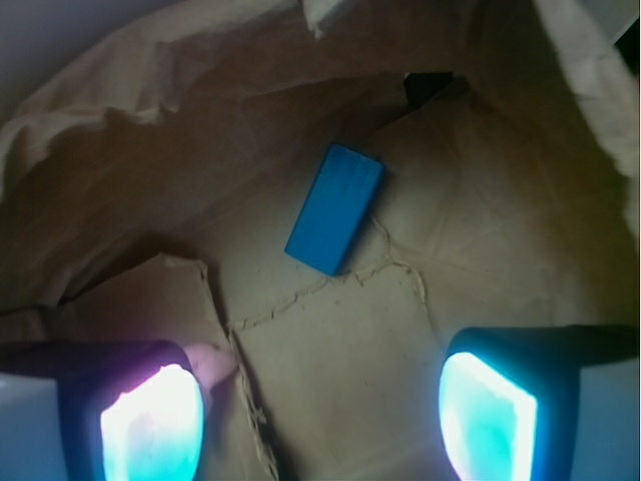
> Out of pixel (118, 153) and pixel (504, 309), which one is the farther away?
Pixel (504, 309).
> Locate the bag with one point.
(481, 200)
> Let me know the depth of pixel (309, 422).
17.4 cm.
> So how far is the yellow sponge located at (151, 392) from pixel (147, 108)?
This photo doesn't show any yellow sponge.
